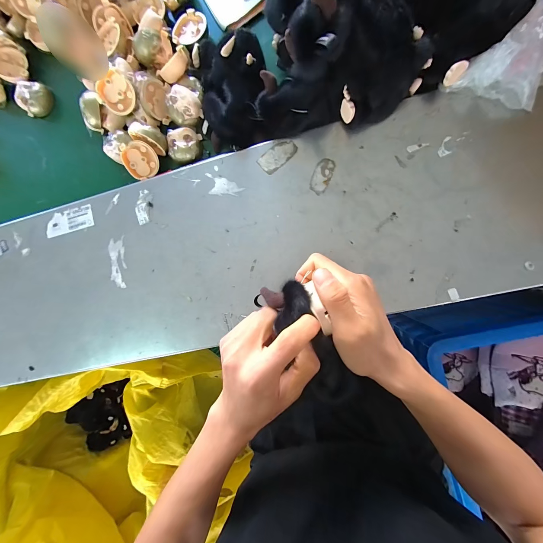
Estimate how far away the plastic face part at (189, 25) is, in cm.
34.3
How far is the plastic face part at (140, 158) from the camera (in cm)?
35.7
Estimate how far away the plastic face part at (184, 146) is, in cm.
34.5
